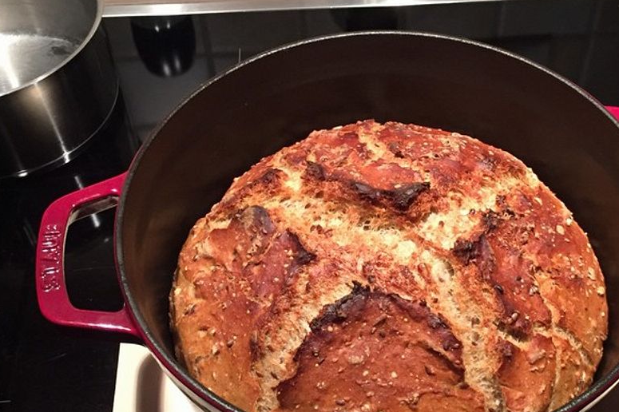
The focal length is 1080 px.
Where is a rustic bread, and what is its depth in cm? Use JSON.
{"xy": [390, 290], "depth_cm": 57.7}
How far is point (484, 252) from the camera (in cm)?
59.4
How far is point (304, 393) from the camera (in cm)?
56.1
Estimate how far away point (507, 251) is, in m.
0.602
